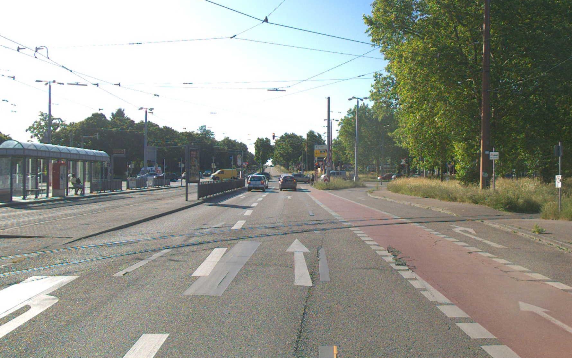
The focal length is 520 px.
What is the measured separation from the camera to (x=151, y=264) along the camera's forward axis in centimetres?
862

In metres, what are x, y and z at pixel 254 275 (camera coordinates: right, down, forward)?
(-0.47, 1.37, 7.72)

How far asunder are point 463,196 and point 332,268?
19907 mm

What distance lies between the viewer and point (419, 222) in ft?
54.2

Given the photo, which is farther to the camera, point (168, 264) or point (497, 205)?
point (497, 205)

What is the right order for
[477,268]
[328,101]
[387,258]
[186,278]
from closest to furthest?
[186,278], [477,268], [387,258], [328,101]

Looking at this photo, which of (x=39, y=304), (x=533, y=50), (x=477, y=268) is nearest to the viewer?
(x=39, y=304)

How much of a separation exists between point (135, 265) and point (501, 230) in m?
10.1

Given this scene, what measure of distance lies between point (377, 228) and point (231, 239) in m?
4.67

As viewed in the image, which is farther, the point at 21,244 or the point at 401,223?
the point at 401,223

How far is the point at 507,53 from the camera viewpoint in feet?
93.2

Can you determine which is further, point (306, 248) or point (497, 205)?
point (497, 205)

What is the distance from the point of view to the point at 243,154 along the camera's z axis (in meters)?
60.8

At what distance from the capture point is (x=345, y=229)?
13.9 m

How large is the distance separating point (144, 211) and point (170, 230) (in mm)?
6603

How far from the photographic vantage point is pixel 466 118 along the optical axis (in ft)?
104

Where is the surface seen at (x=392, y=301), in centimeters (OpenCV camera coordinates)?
(131, 144, 636)

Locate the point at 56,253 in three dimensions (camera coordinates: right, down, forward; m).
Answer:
(-4.23, 1.31, 9.69)

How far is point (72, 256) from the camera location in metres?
9.40

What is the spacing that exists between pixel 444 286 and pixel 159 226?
965cm

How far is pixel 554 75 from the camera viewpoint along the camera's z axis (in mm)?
27933

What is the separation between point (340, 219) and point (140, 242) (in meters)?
7.83

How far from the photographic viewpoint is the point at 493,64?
1261 inches
